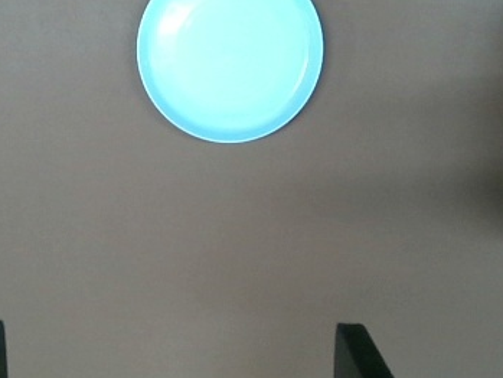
The light blue plate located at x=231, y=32 closer than 200 mm to the fingertips?
(A) No
(B) Yes
(A) No

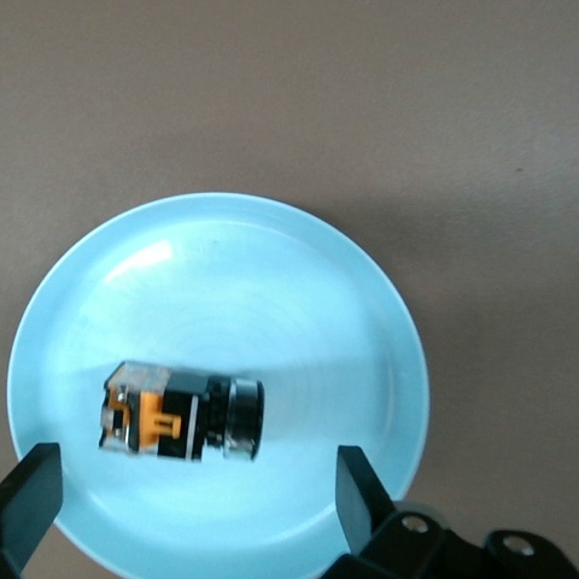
The light blue plate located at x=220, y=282 closer than 100 mm to the fingertips?
(A) No
(B) Yes
(B) Yes

